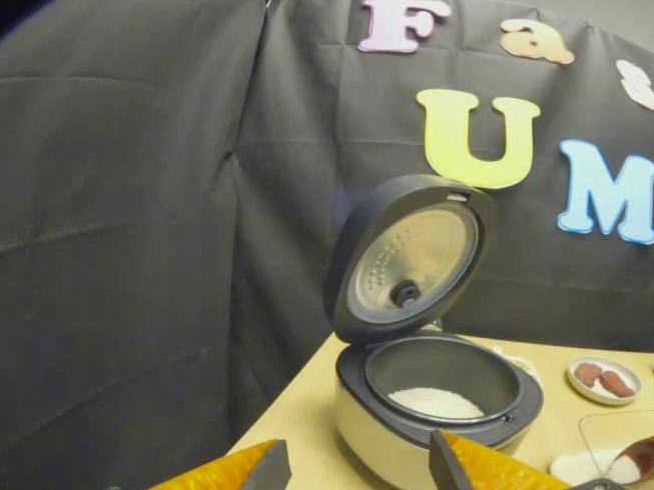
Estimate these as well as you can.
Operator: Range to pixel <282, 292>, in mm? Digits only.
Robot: 991
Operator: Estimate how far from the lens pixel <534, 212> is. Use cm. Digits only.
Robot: 76.0
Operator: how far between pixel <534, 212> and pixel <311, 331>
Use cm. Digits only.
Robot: 79.7
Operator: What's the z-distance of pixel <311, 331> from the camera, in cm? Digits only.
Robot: 98.9
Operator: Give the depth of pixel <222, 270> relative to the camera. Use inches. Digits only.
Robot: 36.9
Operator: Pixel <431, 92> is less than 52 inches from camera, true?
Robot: Yes.
